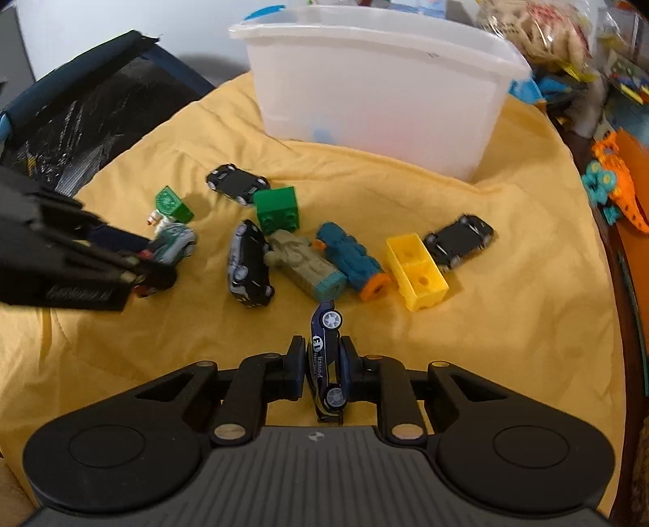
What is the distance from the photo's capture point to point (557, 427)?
49mm

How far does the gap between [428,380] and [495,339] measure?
0.358ft

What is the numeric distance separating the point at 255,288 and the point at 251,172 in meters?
0.131

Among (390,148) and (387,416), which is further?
(390,148)

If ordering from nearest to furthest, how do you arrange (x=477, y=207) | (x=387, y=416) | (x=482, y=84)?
(x=387, y=416)
(x=482, y=84)
(x=477, y=207)

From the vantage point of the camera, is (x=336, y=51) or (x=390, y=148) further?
(x=390, y=148)

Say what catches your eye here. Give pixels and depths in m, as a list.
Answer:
- blue car (324,360): 0.118 m

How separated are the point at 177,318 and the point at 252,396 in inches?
5.15

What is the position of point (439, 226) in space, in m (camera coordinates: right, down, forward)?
(0.086, -0.038, 0.214)

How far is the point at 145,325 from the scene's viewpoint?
17.4 cm

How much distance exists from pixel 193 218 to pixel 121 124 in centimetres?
55.3

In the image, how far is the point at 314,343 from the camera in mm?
120

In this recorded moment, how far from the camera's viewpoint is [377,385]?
0.297ft

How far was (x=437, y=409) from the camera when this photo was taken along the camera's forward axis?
0.259 ft

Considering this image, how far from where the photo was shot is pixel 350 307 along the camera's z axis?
0.181 meters

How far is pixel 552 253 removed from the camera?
0.191 m

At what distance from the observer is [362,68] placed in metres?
0.190

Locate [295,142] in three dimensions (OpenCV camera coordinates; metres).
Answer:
(-0.028, -0.133, 0.275)
